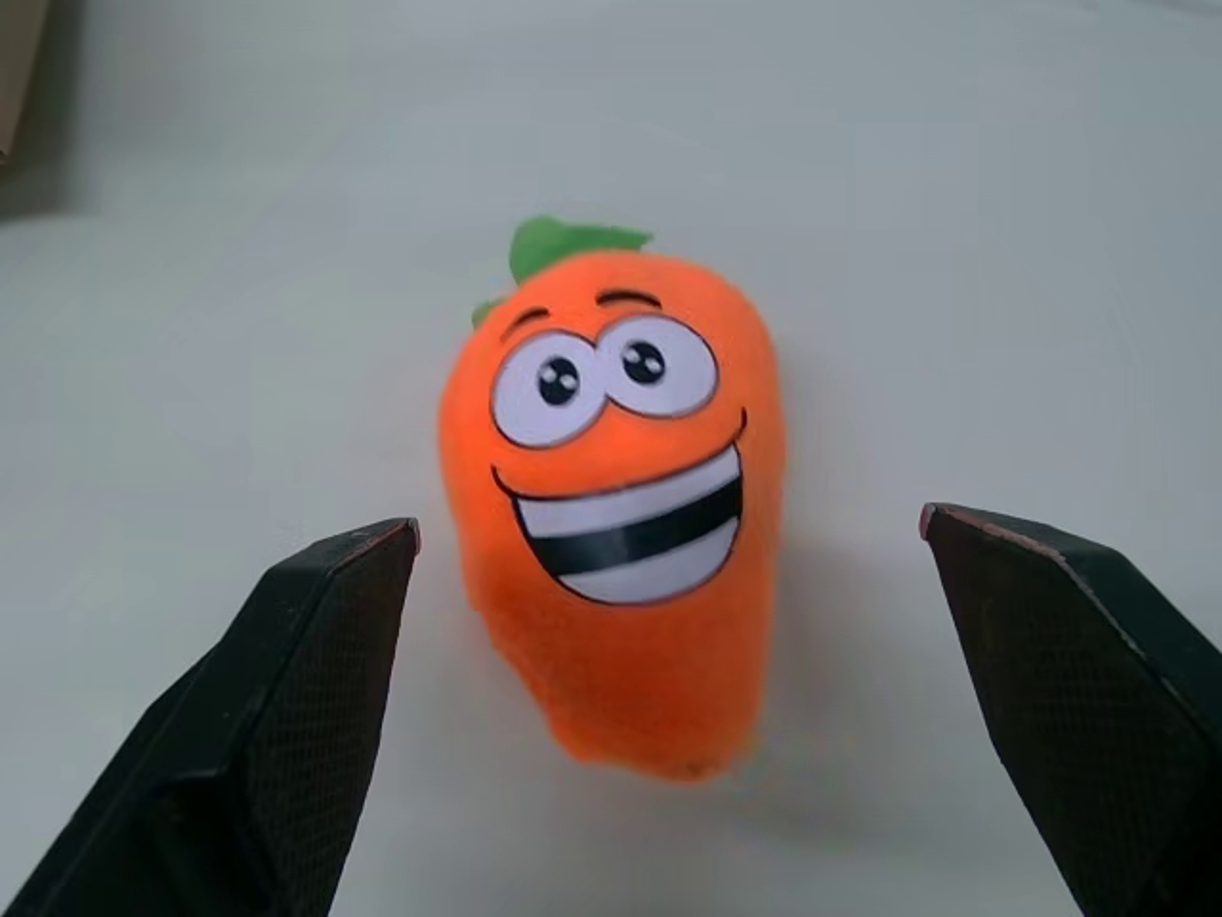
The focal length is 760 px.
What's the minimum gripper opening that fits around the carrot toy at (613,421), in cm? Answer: It's about 5.8 cm across.
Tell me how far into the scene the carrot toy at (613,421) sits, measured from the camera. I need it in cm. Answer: Around 12.2 cm.
